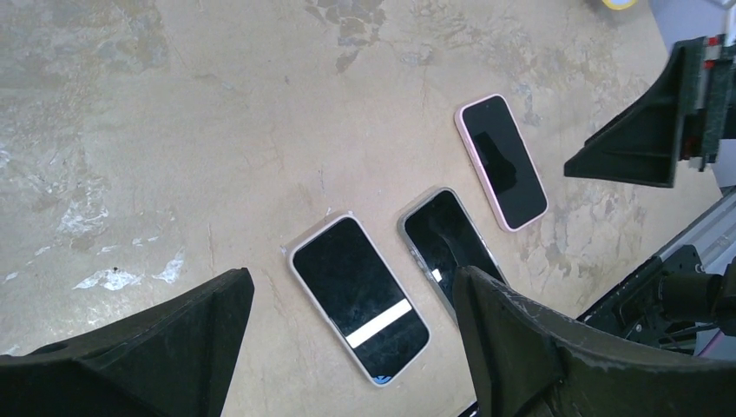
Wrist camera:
Query: Moving forward 20 cm along where it's aimed, does the hand stay short of the pink rubbery phone case at (458, 113)? Write 1 for yes and 0 for no.
Result: 1
Query: I'm aiming for the pink rubbery phone case at (458, 113): left or right from here?
Result: right
Query: What's the straight-line gap from fingertip to the black phone at (437, 230) (cm)?
Result: 24
